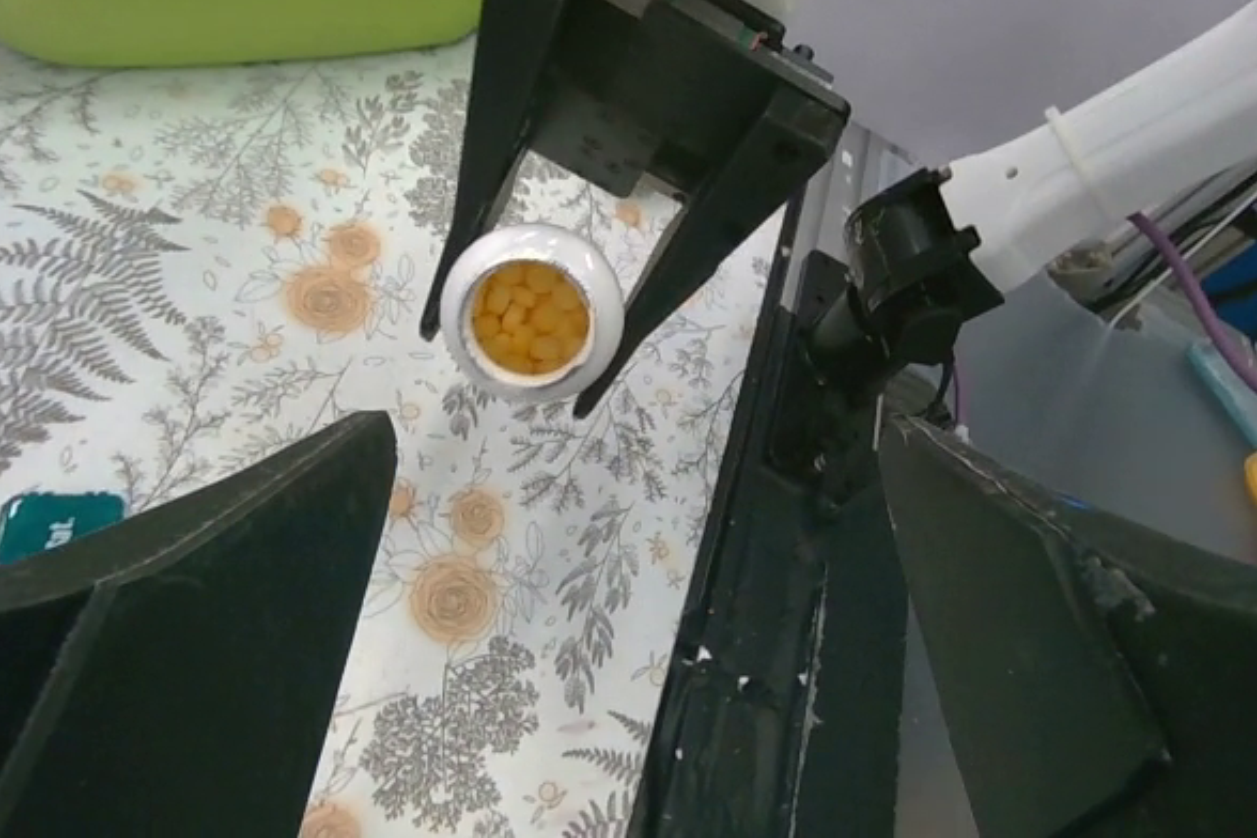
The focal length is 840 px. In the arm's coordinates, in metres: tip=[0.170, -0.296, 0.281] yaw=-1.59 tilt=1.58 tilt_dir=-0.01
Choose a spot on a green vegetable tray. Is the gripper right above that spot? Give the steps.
Green vegetable tray: pixel (56, 13)
Where the gripper would land: (387, 761)
Offset right in the image ≈ -0.236 m
Offset up in the image ≈ 0.303 m
Image right, in the arm's axes = (cos(yaw), sin(yaw)) = (cos(-1.59), sin(-1.59)) = (-0.019, -1.000)
Image up, in the arm's axes = (-sin(yaw), cos(yaw)) = (1.000, -0.019)
Move = offset right · image right + offset up · image up = -0.236 · (-0.019, -1.000) + 0.303 · (1.000, -0.019) = (0.307, 0.230) m
New position = tip + move = (0.170, -0.296) + (0.307, 0.230) = (0.477, -0.066) m
Distance to move = √(0.307² + 0.230²) = 0.384 m
Lined up (within 0.02 m)? 0.384 ≥ 0.02, so no
